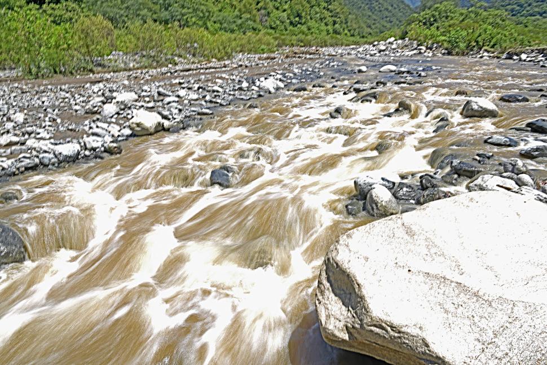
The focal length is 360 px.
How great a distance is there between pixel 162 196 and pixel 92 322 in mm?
2975

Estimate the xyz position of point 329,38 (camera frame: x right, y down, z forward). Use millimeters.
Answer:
(7831, -20068, 49688)

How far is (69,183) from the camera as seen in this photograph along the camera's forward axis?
262 inches

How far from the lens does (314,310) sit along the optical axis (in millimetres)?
3332

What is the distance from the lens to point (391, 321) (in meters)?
2.11

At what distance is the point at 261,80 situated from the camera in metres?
16.2

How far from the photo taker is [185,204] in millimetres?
5895

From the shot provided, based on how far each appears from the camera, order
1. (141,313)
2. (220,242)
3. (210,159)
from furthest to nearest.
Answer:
(210,159)
(220,242)
(141,313)

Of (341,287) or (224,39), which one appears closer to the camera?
(341,287)

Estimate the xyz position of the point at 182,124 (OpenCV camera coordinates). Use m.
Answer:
(-2.56, -1.63, 10.06)

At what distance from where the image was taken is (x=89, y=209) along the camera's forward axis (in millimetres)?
5770

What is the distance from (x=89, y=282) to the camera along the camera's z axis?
4.22 m

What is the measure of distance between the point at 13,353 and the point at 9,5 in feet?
134

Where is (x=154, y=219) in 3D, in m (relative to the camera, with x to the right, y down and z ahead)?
(-1.81, 0.57, 5.43)

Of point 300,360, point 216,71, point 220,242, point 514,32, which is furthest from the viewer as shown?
point 514,32

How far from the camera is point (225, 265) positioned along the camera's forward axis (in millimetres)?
4125

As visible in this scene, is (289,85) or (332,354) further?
(289,85)

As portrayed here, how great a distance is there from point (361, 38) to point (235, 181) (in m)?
64.1

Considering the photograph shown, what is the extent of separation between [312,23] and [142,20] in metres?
35.4

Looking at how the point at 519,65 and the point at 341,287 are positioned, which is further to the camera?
the point at 519,65

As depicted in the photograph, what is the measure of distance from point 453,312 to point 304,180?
175 inches

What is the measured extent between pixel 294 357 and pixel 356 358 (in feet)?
1.73

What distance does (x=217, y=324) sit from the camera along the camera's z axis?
339cm
